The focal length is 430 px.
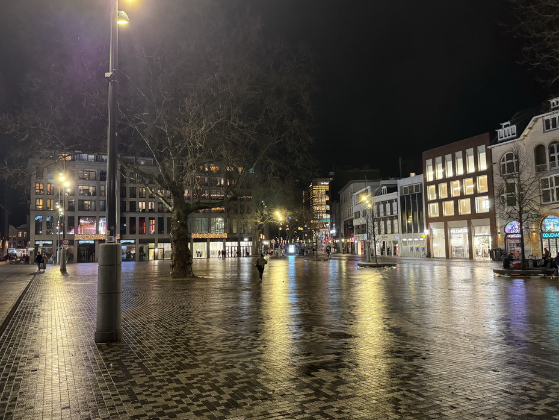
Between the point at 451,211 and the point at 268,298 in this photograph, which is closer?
the point at 268,298

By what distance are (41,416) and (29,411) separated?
28 cm

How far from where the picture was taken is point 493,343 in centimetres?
800

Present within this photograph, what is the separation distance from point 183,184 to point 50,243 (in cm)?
6028

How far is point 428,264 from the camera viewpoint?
42.9 m

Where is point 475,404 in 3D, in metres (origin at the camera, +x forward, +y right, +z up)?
(4.92, 2.25, -2.23)

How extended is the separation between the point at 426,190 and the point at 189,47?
179ft

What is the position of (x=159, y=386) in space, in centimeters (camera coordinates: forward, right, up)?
(569, -161, -237)

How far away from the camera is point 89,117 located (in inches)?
900

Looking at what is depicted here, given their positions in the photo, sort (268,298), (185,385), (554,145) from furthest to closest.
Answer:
(554,145)
(268,298)
(185,385)

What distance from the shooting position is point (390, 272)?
29.5 meters

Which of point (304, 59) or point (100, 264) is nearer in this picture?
point (100, 264)

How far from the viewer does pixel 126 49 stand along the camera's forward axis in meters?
21.3

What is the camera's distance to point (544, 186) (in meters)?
46.9

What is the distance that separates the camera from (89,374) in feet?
20.3

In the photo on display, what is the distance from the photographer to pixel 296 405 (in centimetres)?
494

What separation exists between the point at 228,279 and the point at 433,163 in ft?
163

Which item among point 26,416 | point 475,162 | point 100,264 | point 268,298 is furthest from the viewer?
point 475,162

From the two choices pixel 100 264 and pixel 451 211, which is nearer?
pixel 100 264

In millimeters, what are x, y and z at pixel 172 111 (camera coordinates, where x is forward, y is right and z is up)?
(21689, -5489, 5053)

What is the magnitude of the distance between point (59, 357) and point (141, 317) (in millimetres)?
4455

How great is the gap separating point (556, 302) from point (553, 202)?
123 ft

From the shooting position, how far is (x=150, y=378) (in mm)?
6081
